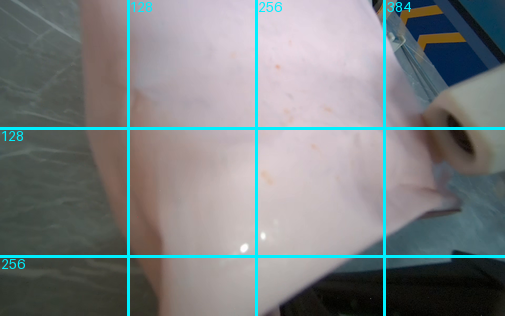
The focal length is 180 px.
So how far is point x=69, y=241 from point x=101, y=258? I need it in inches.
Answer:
0.6 in.
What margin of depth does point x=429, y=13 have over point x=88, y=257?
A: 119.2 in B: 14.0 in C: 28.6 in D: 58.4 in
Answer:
B
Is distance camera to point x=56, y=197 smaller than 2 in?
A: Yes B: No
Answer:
B
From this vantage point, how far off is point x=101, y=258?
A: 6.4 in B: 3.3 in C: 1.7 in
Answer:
B
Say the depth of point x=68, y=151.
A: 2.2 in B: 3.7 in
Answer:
B
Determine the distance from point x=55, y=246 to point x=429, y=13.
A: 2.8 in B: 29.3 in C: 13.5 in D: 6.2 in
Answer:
B
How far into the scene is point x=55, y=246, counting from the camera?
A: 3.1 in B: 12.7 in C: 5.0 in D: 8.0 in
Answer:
A
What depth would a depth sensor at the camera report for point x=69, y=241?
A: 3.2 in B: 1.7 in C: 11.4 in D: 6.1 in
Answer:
A
